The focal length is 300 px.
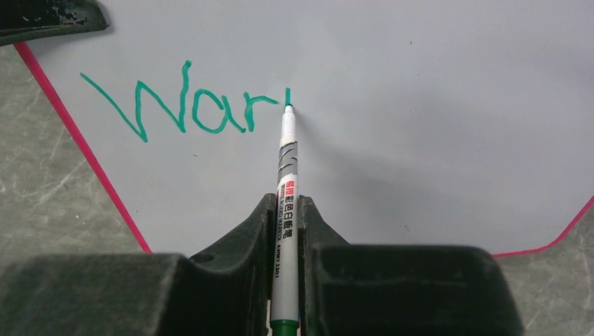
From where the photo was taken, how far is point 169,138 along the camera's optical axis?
0.200 metres

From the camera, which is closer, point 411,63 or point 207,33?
point 207,33

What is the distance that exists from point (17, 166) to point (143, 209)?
0.251 m

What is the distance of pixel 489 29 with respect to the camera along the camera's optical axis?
6.73 inches

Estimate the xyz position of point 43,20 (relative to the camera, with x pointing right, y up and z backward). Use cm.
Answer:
(-12.2, 6.9, -14.1)

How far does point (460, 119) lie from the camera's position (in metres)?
0.211

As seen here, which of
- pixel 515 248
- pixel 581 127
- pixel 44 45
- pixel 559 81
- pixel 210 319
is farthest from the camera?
pixel 515 248

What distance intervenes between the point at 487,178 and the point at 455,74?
112 millimetres

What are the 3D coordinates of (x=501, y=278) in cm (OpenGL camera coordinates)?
(2.2, -1.2, -3.3)

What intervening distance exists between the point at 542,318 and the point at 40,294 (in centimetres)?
46.2

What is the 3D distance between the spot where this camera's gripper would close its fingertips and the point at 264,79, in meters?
0.079

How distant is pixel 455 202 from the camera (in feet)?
0.884

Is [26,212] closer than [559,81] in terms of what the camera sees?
No

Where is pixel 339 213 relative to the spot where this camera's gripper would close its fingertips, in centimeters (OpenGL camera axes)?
(3.7, -2.2, -11.4)

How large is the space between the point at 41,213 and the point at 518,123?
0.486 meters

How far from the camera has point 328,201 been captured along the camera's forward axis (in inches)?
9.98

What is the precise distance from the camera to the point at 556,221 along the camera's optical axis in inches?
12.03

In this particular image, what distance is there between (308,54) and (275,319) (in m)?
0.136

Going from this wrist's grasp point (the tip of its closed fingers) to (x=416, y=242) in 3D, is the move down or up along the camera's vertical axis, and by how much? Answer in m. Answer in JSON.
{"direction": "down", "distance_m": 0.057}

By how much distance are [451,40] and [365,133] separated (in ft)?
0.246

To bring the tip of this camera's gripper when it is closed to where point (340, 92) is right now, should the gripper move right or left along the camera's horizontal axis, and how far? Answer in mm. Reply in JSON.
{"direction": "right", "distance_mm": 29}

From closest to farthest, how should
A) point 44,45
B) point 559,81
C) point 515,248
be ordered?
point 44,45
point 559,81
point 515,248

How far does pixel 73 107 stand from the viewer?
7.09 inches

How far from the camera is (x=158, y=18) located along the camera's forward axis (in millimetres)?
153

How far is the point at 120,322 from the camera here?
0.031m

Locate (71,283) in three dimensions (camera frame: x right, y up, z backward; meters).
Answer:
(-0.026, -0.013, -0.033)

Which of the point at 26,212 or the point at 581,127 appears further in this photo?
the point at 26,212
